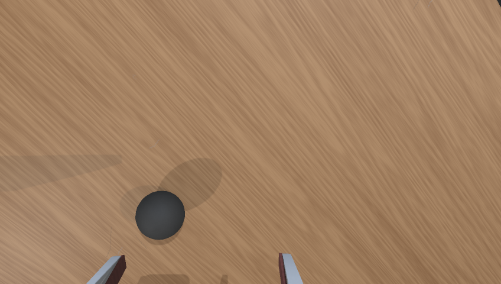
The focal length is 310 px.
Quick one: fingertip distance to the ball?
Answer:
roughly 14.1 cm
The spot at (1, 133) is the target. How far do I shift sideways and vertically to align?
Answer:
19.8 cm to the left, 0.9 cm up
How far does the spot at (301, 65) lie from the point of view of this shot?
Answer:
roughly 26.4 cm
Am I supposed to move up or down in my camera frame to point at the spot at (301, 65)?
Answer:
up
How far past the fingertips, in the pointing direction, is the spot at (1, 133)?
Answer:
roughly 15.8 cm
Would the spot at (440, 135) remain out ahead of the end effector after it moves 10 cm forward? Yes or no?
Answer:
yes
